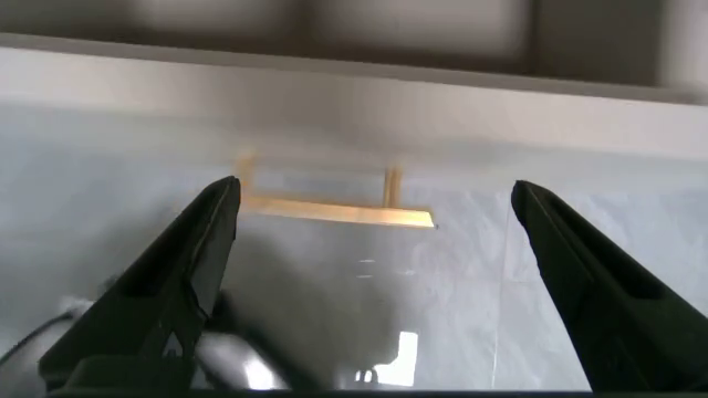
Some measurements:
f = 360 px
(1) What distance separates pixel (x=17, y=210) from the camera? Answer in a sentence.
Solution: In this image, the depth of pixel (x=17, y=210) is roughly 68.6 cm.
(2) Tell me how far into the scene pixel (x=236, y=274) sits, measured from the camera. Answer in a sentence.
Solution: Pixel (x=236, y=274) has a depth from the camera of 67.9 cm.
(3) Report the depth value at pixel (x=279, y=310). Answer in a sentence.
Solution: Pixel (x=279, y=310) lies at roughly 67.9 cm from the camera.
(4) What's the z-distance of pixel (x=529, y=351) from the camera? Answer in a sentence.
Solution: The z-distance from the camera to pixel (x=529, y=351) is 66.3 cm.
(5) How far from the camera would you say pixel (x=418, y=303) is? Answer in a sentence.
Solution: Pixel (x=418, y=303) sits 67.0 cm from the camera.
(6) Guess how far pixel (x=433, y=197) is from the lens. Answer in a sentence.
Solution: In camera coordinates, pixel (x=433, y=197) has a depth of 66.7 cm.
